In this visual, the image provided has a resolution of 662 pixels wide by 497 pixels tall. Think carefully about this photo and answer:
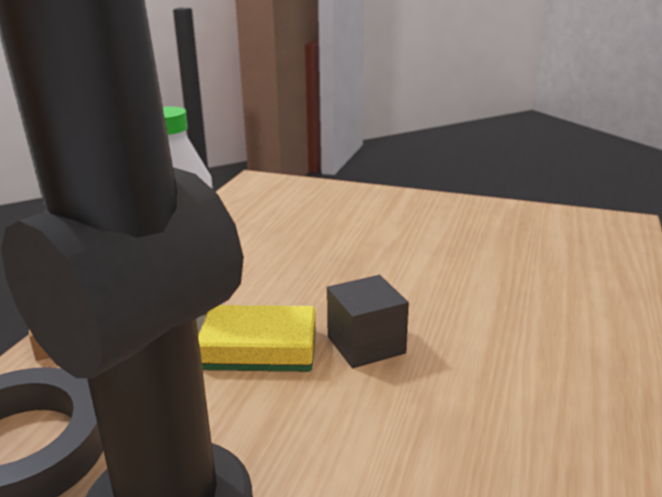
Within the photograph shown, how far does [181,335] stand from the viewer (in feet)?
0.915

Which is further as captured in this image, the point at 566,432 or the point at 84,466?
the point at 566,432

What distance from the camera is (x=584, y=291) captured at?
585mm

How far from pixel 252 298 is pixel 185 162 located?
0.153m

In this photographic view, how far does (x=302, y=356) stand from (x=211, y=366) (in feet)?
0.230

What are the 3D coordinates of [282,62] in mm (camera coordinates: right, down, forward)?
(-210, -806, 2790)

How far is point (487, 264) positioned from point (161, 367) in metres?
0.424

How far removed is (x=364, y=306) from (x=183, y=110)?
0.198 m

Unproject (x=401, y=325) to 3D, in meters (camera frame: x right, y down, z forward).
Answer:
(0.054, 0.058, 0.490)

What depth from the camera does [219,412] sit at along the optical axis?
446mm

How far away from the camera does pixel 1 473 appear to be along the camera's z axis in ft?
1.200

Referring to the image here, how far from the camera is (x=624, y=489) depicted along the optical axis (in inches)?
15.10

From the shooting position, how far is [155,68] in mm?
248

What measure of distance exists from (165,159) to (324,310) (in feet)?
1.073

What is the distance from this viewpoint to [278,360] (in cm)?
48.0

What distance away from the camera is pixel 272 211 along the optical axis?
0.755 meters

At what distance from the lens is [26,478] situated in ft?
1.192

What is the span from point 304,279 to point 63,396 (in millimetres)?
245

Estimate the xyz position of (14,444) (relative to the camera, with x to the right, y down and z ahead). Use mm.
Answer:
(-208, 128, 420)
